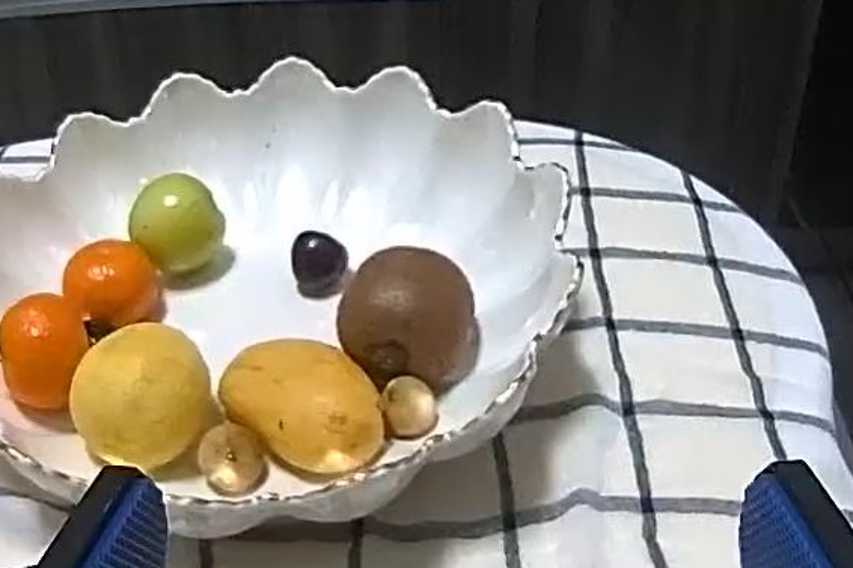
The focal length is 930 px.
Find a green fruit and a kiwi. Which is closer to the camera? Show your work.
Green fruit: pixel (177, 223), depth ≈ 43.8 cm
Kiwi: pixel (409, 315), depth ≈ 37.5 cm
Comparison: 37.5 < 43.8
Closer: kiwi
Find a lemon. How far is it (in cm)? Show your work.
Location: (140, 398)
Endpoints: (105, 336), (177, 461)
Apparent span = √((177 − 105)² + (461 − 336)²) = 144 px
Physical span ≈ 5.7 cm
Depth = focal length × physical span / apparent span = 930 × 5.7 / 144 = 36.8 cm
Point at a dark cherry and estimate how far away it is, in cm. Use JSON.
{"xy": [315, 258], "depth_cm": 44.2}
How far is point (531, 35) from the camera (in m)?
0.978
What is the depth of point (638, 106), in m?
1.033
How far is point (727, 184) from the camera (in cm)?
109.7
